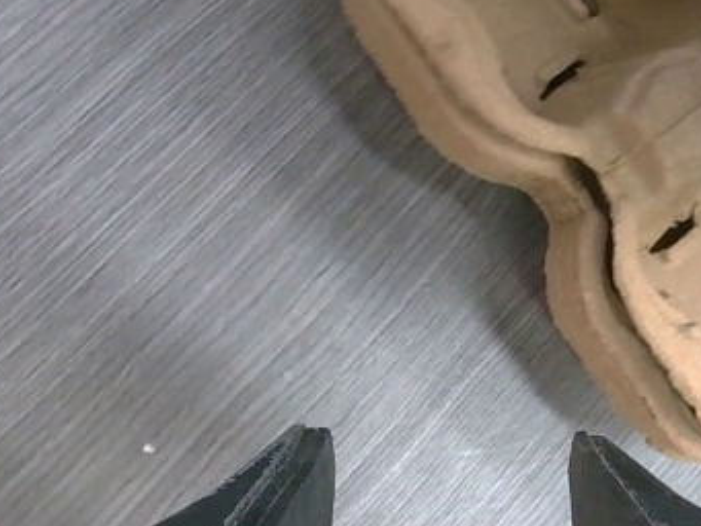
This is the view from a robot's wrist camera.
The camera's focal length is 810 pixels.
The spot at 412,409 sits 27.9 cm from the camera.
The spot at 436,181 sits 29.0 cm from the camera.
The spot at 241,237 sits 27.8 cm from the camera.
